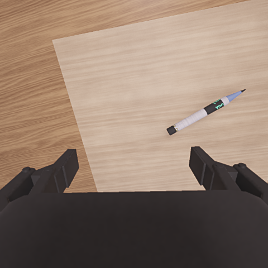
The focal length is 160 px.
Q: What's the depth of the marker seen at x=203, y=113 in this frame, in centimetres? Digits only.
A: 22.5
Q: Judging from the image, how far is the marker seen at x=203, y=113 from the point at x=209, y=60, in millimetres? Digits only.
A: 69
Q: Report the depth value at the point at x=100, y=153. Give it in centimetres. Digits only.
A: 26.7
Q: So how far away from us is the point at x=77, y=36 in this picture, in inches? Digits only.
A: 8.0
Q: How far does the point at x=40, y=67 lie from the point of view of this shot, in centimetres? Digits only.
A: 22.0
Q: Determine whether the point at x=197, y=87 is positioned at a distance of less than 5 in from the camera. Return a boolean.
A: false
